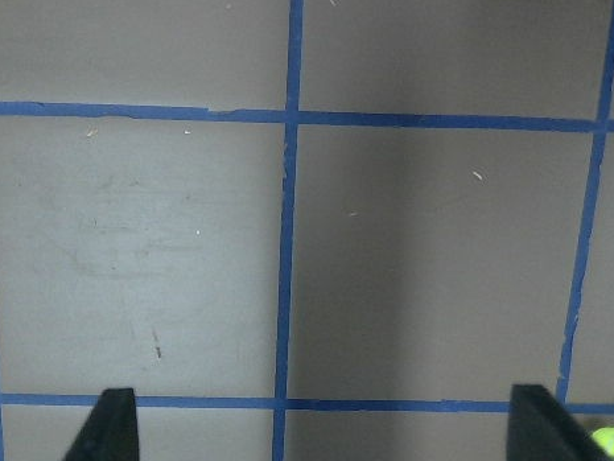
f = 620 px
In camera coordinates, the point at (474, 414) has a depth of 535 millimeters.
The point at (462, 341) lies at a distance from the point at (474, 414) of about 69 millimeters.
From the lens, the point at (577, 272) is about 515 millimeters away.
The segment joining the point at (181, 69) and the point at (12, 90) has a length of 128 millimeters.
